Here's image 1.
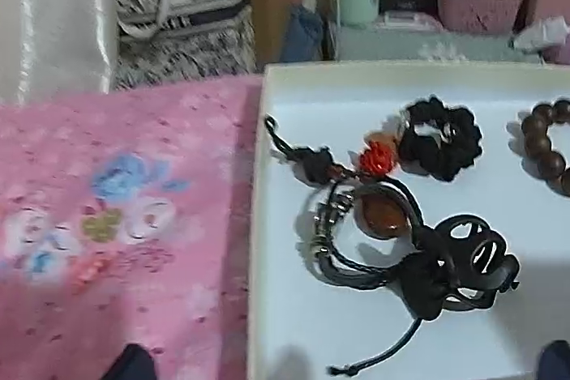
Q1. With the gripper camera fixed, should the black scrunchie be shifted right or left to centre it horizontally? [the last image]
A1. left

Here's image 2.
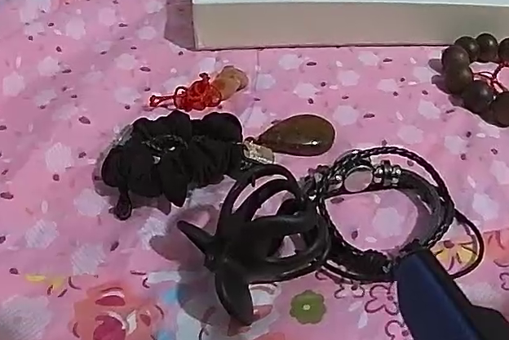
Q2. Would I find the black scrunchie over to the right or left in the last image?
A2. left

